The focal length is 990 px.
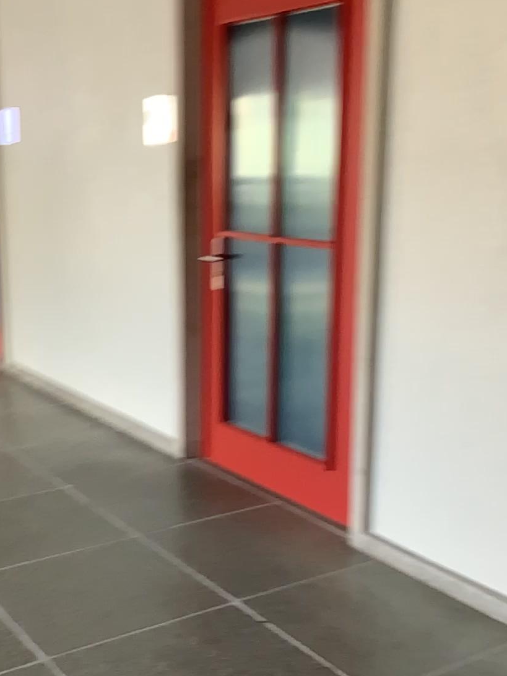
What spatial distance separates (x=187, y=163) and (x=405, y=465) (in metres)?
1.82

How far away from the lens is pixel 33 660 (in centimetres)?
285

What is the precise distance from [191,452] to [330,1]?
2128mm

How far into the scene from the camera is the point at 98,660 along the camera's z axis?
286 cm

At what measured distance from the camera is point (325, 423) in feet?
12.7

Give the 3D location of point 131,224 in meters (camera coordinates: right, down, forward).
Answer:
(-0.61, -0.57, 4.96)

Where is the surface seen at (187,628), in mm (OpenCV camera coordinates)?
(-209, 912, 3083)

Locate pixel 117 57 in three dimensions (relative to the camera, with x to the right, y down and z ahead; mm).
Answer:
(-676, -1390, 4925)

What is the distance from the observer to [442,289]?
333 cm

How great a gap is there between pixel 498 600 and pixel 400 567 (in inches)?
15.8

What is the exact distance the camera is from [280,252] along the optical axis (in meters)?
4.25

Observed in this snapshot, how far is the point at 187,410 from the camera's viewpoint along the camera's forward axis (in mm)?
4723

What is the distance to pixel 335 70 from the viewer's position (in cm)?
371

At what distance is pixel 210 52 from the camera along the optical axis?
439cm

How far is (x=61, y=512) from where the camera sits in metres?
4.03
